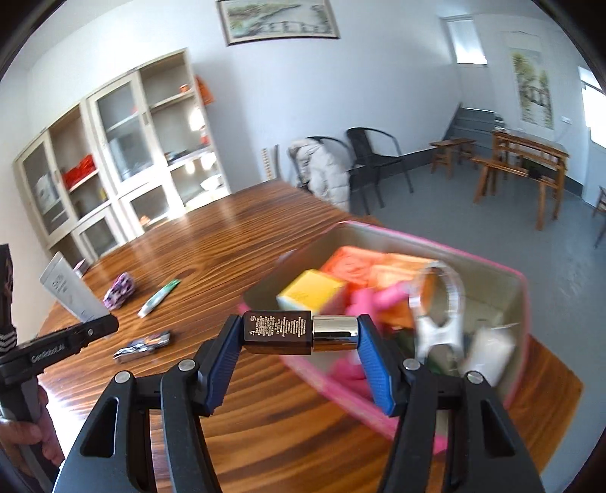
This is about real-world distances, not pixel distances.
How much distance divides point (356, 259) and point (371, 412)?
5.91 inches

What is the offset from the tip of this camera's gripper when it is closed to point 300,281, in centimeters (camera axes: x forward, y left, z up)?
(9.7, -0.2, 1.5)

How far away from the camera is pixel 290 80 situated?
5.678ft

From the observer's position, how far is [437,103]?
251.2cm

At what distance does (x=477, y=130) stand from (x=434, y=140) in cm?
93.3

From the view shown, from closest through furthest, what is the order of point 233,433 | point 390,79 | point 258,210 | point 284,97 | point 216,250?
1. point 233,433
2. point 216,250
3. point 258,210
4. point 284,97
5. point 390,79

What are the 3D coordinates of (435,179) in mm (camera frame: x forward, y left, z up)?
(2404, -1713, 978)

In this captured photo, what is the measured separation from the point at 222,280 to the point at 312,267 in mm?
157

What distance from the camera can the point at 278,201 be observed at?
602 mm

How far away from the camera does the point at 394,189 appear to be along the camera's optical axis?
238.9 centimetres

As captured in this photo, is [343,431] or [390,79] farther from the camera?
[390,79]

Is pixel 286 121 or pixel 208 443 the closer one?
pixel 208 443

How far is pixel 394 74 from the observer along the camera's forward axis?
2065 millimetres

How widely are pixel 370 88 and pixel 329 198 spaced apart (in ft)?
5.247

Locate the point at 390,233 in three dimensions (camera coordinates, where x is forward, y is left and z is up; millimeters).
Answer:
(262, -111, 31)

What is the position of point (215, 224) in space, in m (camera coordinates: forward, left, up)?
(0.581, 0.215, 0.090)

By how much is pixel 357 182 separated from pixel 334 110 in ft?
2.697

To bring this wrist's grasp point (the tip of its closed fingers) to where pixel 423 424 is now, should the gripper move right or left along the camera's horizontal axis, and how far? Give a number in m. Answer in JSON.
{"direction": "right", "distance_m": 0.033}

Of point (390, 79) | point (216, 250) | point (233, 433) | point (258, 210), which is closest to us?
point (233, 433)

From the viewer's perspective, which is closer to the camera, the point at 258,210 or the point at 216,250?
the point at 216,250

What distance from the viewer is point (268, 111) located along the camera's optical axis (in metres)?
1.803

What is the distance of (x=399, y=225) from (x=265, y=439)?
6.194ft

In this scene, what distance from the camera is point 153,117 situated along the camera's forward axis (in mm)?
1350

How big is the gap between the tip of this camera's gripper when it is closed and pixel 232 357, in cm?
4.8

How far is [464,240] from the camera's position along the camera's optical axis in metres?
1.412

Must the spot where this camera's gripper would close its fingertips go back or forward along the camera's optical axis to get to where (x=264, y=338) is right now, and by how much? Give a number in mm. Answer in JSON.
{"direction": "back", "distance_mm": 31}

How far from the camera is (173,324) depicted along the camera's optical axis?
0.295 meters
